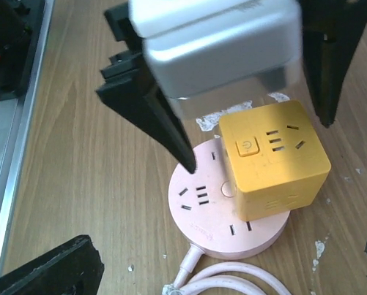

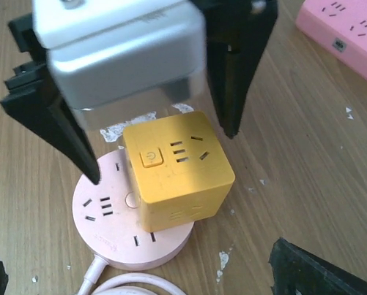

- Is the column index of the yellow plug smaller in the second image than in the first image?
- Yes
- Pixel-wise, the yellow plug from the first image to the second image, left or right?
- Left
